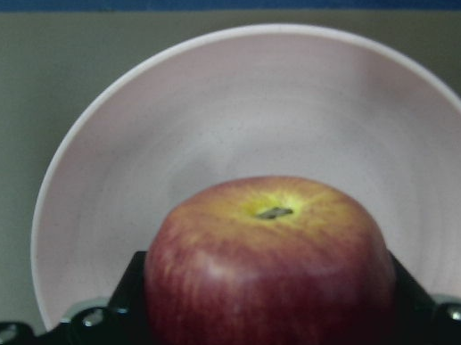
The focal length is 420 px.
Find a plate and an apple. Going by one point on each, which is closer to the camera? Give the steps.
Plate: at (324, 104), depth: about 16.6 cm
Apple: at (270, 278), depth: about 10.8 cm
Compare the depths: 10.8 < 16.6
Closer: apple
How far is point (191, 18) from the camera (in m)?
0.169
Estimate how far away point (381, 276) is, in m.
0.121
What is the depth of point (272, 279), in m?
0.108
